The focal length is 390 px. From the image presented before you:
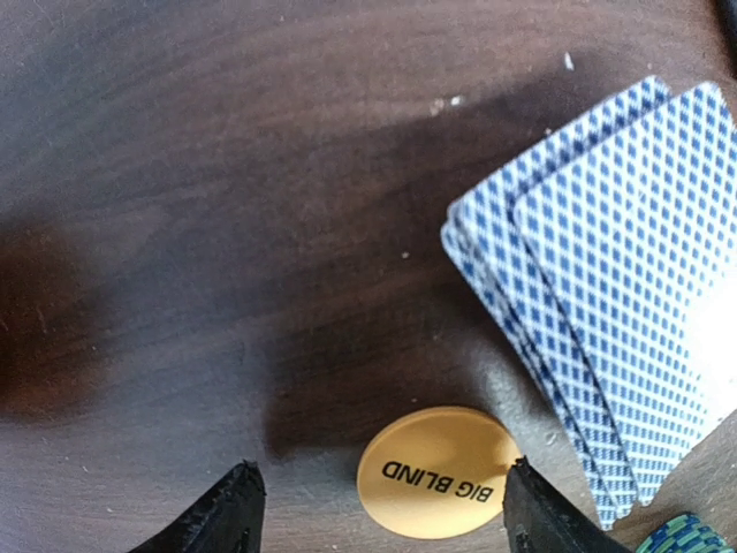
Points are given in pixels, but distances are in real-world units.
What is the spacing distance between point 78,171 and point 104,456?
0.10 metres

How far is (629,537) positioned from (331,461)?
129 mm

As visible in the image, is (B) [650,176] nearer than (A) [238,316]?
Yes

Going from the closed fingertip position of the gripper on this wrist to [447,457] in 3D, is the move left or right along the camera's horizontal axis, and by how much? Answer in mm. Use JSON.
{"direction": "right", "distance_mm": 17}

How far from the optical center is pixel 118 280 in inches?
3.63

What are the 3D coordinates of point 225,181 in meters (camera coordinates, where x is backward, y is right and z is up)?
(-0.088, -0.038, 0.026)

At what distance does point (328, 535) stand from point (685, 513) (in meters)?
0.15

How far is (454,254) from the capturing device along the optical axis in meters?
0.06

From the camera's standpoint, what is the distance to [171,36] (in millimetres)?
79

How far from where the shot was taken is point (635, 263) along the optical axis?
0.06 meters

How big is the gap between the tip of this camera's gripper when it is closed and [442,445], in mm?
19

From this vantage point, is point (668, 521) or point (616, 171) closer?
point (616, 171)

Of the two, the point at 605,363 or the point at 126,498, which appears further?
the point at 126,498

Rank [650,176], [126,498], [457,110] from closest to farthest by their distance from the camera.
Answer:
[650,176] → [457,110] → [126,498]

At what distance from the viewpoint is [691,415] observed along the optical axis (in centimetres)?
7.0

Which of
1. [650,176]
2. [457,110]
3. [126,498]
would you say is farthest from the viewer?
[126,498]

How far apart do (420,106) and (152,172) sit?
70 millimetres

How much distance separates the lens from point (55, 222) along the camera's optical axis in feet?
0.29

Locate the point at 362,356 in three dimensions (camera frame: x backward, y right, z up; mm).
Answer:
(-96, -4, -17)

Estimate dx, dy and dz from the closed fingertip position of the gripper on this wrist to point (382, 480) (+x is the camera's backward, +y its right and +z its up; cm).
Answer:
(-0.5, 0.0, -0.1)

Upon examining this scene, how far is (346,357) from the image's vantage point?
9.6 centimetres

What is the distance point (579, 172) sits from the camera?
0.203 feet

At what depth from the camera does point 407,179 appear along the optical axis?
0.09 metres

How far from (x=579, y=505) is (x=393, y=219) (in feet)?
0.38

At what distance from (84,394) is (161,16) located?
4.67 inches

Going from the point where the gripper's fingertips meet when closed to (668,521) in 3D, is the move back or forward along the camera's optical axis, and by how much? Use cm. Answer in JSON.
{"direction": "forward", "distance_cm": 2.0}

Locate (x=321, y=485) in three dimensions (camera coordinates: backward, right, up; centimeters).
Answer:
(-10.5, -1.7, -5.9)
